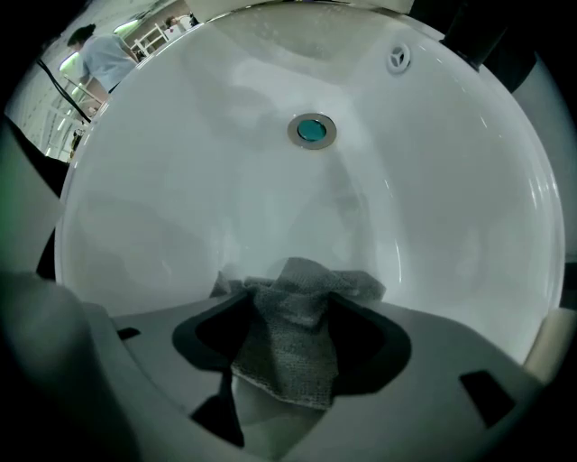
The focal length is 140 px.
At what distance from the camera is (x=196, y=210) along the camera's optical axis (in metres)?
0.136

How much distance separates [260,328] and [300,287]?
43 millimetres

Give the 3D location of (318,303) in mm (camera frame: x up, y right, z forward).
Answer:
(-52, 22, 87)

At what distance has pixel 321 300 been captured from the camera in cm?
8.8

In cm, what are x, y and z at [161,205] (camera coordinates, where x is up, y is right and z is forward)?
(3.1, -16.2, 13.8)

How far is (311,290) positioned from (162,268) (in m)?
0.180

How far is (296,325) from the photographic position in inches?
3.36

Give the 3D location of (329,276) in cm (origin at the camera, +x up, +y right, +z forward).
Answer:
(-3.6, 3.2, 9.8)

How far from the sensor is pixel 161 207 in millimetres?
138

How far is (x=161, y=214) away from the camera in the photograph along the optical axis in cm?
13.7

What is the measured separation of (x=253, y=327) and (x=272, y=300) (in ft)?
0.089

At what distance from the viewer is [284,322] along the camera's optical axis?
86 mm

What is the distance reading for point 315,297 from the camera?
0.088 metres

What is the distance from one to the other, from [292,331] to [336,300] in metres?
0.042

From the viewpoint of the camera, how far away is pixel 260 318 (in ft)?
0.287

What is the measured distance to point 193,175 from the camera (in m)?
0.139
